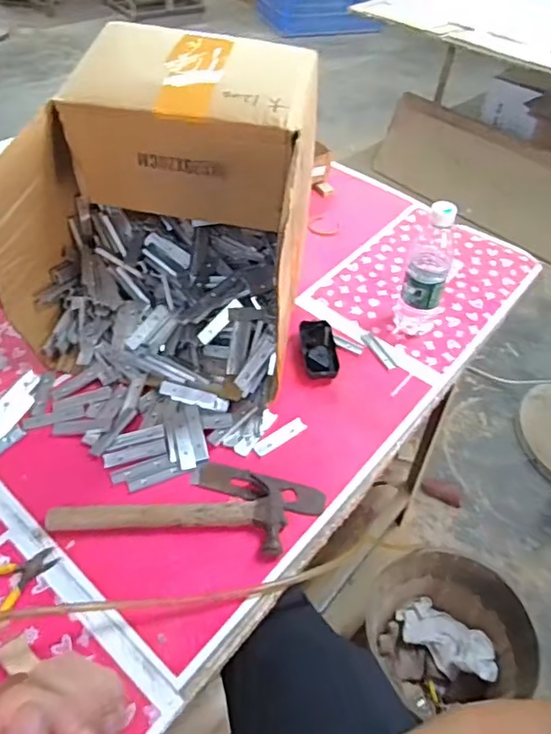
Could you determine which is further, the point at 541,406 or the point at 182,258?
the point at 541,406

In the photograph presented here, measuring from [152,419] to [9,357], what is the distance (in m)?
0.251

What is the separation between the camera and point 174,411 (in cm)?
76.5

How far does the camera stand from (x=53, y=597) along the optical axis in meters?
0.622

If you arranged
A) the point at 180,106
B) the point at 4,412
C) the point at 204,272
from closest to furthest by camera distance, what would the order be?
1. the point at 180,106
2. the point at 4,412
3. the point at 204,272

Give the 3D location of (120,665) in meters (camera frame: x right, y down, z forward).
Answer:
(-0.154, 0.294, 0.582)

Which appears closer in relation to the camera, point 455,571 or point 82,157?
point 82,157

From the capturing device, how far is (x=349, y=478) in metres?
0.728

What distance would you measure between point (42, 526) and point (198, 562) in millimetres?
192

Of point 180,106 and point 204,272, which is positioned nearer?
point 180,106

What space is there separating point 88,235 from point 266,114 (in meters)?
0.379

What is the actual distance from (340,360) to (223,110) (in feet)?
1.314

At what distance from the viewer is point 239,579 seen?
63.5 cm

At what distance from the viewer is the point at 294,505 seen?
2.280ft

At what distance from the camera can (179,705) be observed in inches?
21.91

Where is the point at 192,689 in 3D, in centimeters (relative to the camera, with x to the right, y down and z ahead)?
(-8.1, 31.3, 57.4)

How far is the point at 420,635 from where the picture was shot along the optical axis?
3.645 ft

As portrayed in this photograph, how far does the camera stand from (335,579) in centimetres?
114.4

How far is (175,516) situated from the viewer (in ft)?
2.171

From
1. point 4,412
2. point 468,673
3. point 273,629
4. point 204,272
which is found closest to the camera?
point 273,629

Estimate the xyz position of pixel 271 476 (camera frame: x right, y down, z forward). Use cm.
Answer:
(-0.6, 13.7, 72.2)

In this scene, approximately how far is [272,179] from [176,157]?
4.74 inches

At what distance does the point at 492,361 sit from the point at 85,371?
1295 millimetres
